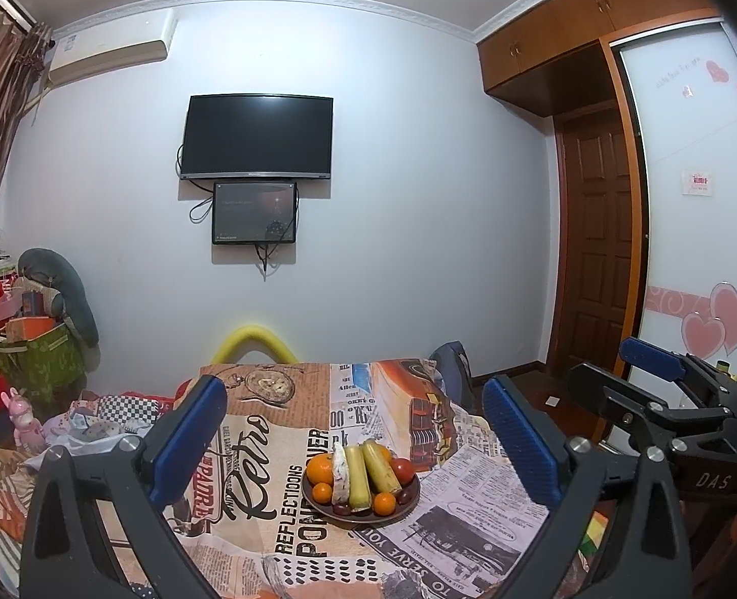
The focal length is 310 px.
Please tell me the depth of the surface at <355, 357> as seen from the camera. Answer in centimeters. Approximately 168.2 cm
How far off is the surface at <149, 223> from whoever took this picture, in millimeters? Approximately 1195 mm
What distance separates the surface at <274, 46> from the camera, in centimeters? Approximately 120.9 cm
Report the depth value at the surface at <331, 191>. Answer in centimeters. Approximately 148.2 cm
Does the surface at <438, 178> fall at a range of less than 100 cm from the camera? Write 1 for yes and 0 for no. 0
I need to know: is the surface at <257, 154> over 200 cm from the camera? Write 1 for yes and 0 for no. 0
